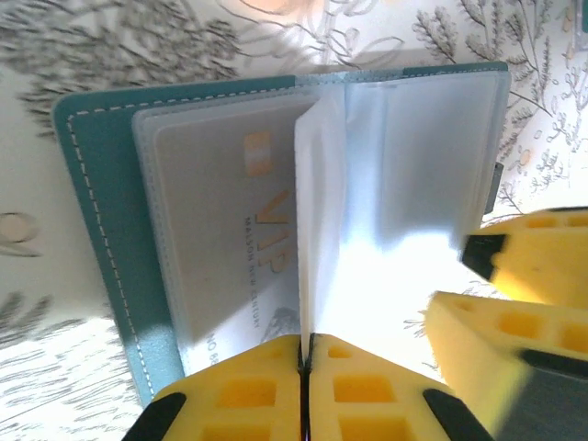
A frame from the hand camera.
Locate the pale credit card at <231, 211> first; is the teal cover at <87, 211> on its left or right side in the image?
left
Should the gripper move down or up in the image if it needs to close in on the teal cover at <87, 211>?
up
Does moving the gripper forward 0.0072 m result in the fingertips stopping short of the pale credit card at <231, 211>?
yep
